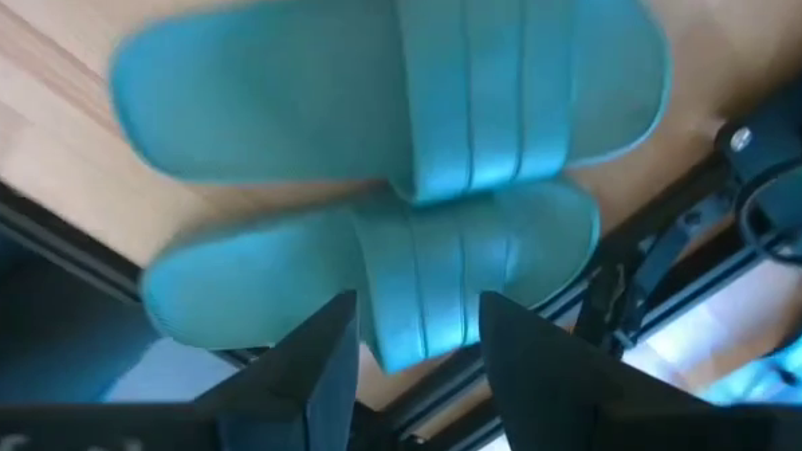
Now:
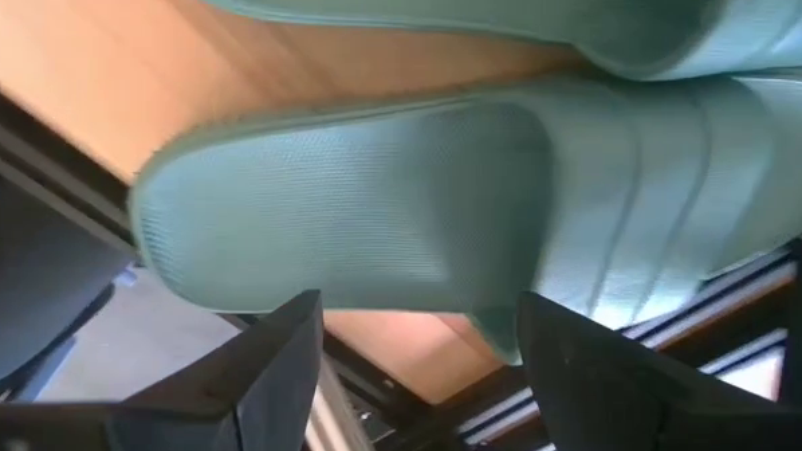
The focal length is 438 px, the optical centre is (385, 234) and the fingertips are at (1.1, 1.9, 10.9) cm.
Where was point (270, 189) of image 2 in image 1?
[226, 270]
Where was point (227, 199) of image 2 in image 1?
[201, 277]
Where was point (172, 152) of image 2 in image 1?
[170, 250]
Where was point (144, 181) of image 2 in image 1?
[148, 270]
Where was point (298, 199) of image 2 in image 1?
[241, 275]
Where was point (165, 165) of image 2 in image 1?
[161, 260]
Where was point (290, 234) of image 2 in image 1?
[241, 296]
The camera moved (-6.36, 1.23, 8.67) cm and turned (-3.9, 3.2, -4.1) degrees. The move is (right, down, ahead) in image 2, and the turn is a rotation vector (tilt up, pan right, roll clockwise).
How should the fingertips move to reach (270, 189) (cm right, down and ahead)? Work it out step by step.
In image 1: (226, 270)
Lens distortion: small
Without the rotation = (226, 270) rotated by (3.9, -3.2, 4.1) degrees = (197, 228)
Shift in x = 197 - 270 = -73 px
Pixels from centre = 197 - 385 = -188 px
Depth = (focal length * move right - pixels from centre * move ahead) / shift = (438 * (-6.36) - (-188) * 8.67) / (-73) = (-2785.68 - (-1629.96)) / (-73) = -1155.72 / (-73) = 15.8 cm
Right of the camera = (x - centre x) * depth / focal length = (270 - 385) * 15.8 / 438 = -4.1 cm
Down from the camera = (y - centre y) * depth / focal length = (189 - 234) * 15.8 / 438 = -1.6 cm
Offset = (right, down, depth) - fingertips = (-4.1, -1.6, 15.8) - (1.1, 1.9, 10.9) = (-5.2, -3.5, 4.9) cm
Would the fingertips close on that exact spot? no
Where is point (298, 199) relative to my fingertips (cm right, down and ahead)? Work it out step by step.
In image 1: (241, 275)
Lens distortion: small
Without the rotation = (241, 275) rotated by (3.9, -3.2, 4.1) degrees = (212, 234)
Shift in x = 212 - 298 = -86 px
Pixels from centre = 212 - 385 = -173 px
Depth = (focal length * move right - pixels from centre * move ahead) / shift = (438 * (-6.36) - (-173) * 8.67) / (-86) = (-2785.68 - (-1499.91)) / (-86) = -1285.77 / (-86) = 15.0 cm
Right of the camera = (x - centre x) * depth / focal length = (298 - 385) * 15.0 / 438 = -3.0 cm
Down from the camera = (y - centre y) * depth / focal length = (199 - 234) * 15.0 / 438 = -1.2 cm
Offset = (right, down, depth) - fingertips = (-3.0, -1.2, 15.0) - (1.1, 1.9, 10.9) = (-4.1, -3.1, 4.1) cm
Would the fingertips close on that exact spot? no
